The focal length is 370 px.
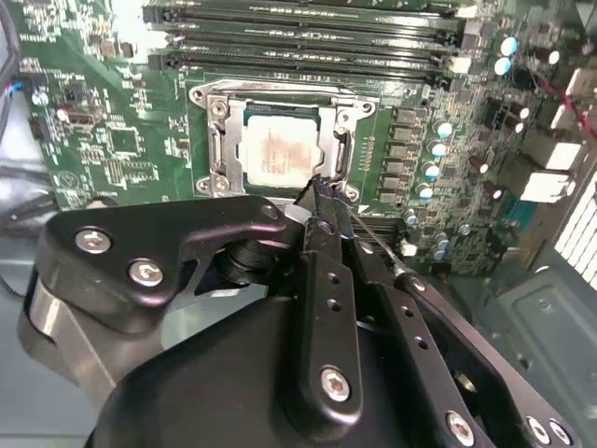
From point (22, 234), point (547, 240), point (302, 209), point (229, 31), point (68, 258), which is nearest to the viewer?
point (68, 258)

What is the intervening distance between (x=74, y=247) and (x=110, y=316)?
0.046 feet

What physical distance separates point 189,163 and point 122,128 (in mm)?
42

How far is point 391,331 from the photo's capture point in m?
0.09

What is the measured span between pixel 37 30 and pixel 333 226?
184 millimetres

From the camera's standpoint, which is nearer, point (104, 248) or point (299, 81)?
point (104, 248)

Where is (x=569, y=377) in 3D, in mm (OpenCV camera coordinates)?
(128, 73, 171)

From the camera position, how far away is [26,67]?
0.19 meters

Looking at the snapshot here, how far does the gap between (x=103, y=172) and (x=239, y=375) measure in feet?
0.67

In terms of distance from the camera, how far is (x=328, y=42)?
0.19 metres

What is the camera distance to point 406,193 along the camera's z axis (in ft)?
0.78

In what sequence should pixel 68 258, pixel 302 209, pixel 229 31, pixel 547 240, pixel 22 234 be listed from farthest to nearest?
pixel 22 234 → pixel 547 240 → pixel 229 31 → pixel 302 209 → pixel 68 258

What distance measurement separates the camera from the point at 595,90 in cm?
18.8

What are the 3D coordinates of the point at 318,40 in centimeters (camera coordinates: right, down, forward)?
(1.1, -9.2, 18.7)

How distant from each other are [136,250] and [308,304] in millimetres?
37

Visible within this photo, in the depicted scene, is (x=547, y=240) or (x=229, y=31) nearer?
(x=229, y=31)

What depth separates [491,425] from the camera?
8.3 centimetres

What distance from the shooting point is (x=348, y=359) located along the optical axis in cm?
6.8

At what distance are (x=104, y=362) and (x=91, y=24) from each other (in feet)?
0.61

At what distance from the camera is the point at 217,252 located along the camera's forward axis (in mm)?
107

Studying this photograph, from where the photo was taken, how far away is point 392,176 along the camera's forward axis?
227 millimetres

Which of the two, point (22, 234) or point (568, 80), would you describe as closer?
point (568, 80)

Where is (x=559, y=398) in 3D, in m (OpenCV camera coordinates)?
(0.123, 0.082, 0.172)
